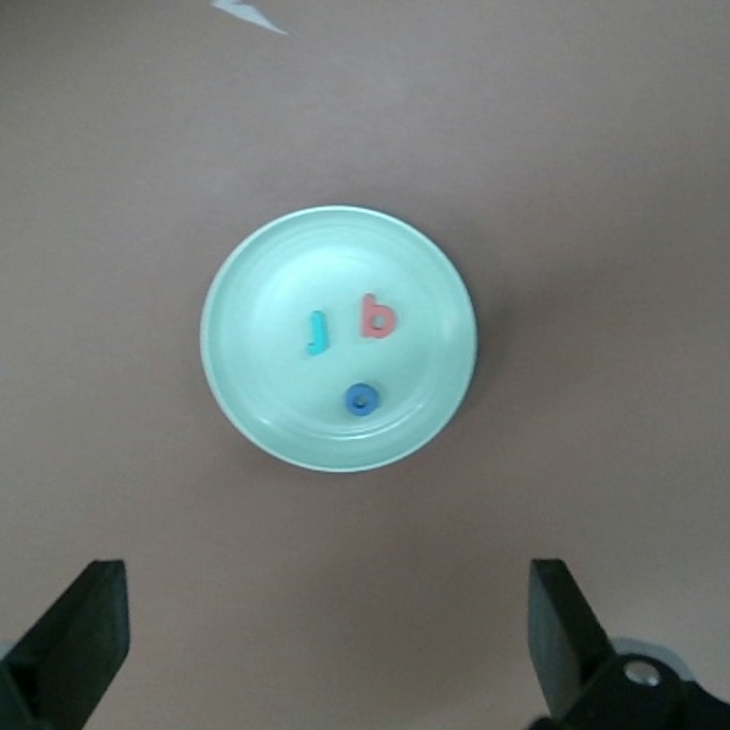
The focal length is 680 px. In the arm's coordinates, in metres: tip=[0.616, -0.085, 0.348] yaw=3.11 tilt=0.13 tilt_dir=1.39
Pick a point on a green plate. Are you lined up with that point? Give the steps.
Green plate: pixel (339, 330)
Where the gripper would land: (369, 298)
Error right in the picture ≈ -0.022 m
Error up in the picture ≈ -0.025 m
Picture right, in the arm's axes = (cos(yaw), sin(yaw)) = (cos(3.11), sin(3.11)) = (-1.000, 0.032)
Picture up, in the arm's axes = (-sin(yaw), cos(yaw)) = (-0.032, -1.000)
Move = error right · picture right + error up · picture up = -0.022 · (-1.000, 0.032) + (-0.025) · (-0.032, -1.000) = (0.023, 0.024) m
Target = tip + move = (0.616, -0.085) + (0.023, 0.024) = (0.639, -0.061) m
Distance to move = √(0.023² + 0.024²) = 0.033 m
Lined up (within 0.02 m)? 0.033 ≥ 0.02, so no
